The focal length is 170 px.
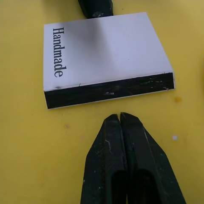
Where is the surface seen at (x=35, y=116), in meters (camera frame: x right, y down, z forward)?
(-0.041, 0.009, 0.103)

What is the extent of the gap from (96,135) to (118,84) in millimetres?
34

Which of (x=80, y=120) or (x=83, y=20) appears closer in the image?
(x=80, y=120)

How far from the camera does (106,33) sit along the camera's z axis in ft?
0.409

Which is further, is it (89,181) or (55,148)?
(55,148)

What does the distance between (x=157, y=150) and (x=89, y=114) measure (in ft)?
0.157

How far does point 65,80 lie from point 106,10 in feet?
0.251

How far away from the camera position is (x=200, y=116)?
101 mm

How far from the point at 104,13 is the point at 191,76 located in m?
0.086

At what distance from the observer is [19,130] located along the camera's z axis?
99 millimetres

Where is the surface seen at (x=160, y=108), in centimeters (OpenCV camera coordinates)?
(3.7, 0.4, 10.4)

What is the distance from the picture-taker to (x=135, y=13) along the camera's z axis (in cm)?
13.7

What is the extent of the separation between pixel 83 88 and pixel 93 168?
5.4 centimetres

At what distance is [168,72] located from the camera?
0.352ft

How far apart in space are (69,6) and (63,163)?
0.136 meters

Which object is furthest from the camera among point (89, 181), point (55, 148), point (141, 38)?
point (141, 38)

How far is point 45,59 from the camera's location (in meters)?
0.114

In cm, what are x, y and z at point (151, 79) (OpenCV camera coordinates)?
(3.2, -1.4, 10.7)

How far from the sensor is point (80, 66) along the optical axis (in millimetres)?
110

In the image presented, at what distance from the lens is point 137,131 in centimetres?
7.6

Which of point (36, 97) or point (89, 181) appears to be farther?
point (36, 97)

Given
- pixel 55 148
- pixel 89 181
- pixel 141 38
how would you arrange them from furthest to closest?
pixel 141 38 → pixel 55 148 → pixel 89 181

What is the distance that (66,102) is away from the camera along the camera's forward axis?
0.105 m
